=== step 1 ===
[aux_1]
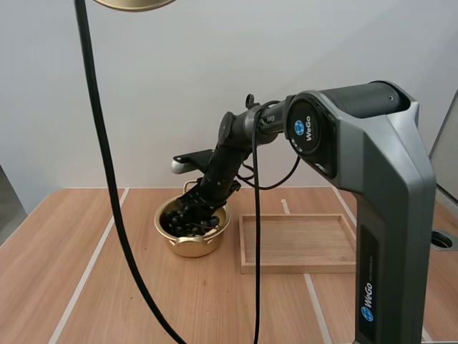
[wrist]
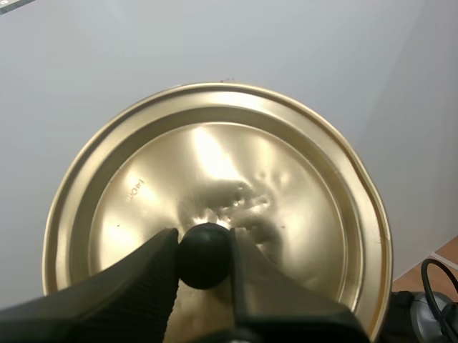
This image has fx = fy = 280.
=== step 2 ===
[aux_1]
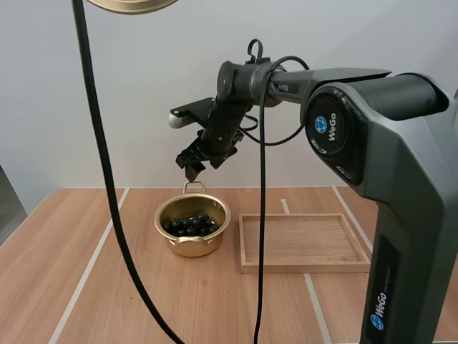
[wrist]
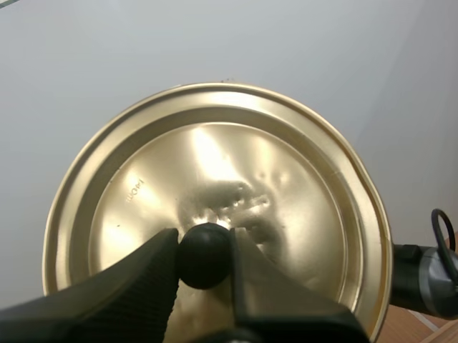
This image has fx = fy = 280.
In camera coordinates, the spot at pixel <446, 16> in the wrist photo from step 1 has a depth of 54.2cm.
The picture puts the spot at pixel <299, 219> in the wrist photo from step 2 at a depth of 14.1cm.
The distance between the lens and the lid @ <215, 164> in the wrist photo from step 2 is 14.7cm.
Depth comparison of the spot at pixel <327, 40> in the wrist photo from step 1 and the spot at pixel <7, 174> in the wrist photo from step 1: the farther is the spot at pixel <327, 40> in the wrist photo from step 1.
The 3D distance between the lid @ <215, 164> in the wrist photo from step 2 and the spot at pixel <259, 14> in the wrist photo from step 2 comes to 40.2cm.
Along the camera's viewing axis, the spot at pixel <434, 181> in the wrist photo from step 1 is 62.6cm out.
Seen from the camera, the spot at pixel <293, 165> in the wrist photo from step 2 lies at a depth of 14.5cm.
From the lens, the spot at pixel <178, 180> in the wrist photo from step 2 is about 14.7cm away.
